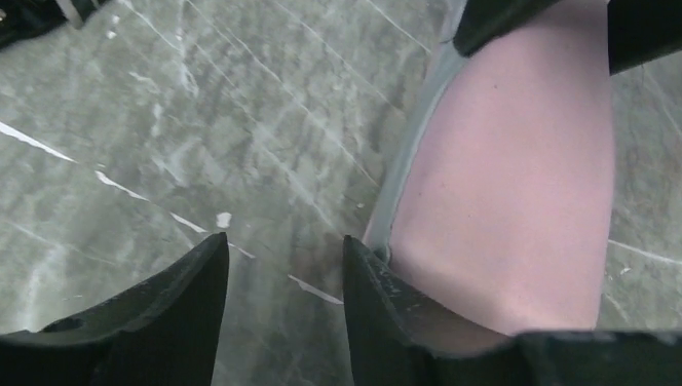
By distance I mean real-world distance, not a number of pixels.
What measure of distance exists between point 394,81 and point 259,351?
14.5cm

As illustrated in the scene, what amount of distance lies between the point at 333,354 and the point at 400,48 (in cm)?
15.8

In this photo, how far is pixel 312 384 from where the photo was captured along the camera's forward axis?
0.17 m

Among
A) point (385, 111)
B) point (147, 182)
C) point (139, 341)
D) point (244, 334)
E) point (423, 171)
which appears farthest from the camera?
point (385, 111)

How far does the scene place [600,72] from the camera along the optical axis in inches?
6.70

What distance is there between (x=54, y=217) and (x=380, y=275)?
6.02 inches

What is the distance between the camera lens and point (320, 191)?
201 mm

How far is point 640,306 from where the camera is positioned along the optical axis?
0.20 meters

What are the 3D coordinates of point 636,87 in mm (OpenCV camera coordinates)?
(154, -55, 245)

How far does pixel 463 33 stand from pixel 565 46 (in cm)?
3.6

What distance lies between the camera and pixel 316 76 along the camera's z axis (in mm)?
225

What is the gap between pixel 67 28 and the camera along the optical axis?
0.723 ft

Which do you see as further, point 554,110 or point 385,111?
point 385,111

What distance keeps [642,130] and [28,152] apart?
0.977ft

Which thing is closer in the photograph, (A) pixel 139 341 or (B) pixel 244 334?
(A) pixel 139 341

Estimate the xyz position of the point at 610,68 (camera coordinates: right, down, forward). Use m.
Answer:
(0.110, -0.051, 0.190)

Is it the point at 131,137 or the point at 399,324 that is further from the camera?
the point at 131,137

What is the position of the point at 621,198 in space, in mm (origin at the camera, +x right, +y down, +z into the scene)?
(130, 3, 217)

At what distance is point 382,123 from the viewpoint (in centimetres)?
21.9

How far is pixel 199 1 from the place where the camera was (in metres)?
0.24

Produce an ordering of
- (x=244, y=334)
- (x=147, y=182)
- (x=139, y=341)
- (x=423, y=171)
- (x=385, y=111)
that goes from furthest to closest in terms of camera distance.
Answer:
(x=385, y=111) > (x=147, y=182) > (x=244, y=334) > (x=423, y=171) > (x=139, y=341)

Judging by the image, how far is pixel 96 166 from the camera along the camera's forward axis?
192mm

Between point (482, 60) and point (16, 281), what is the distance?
7.90 inches
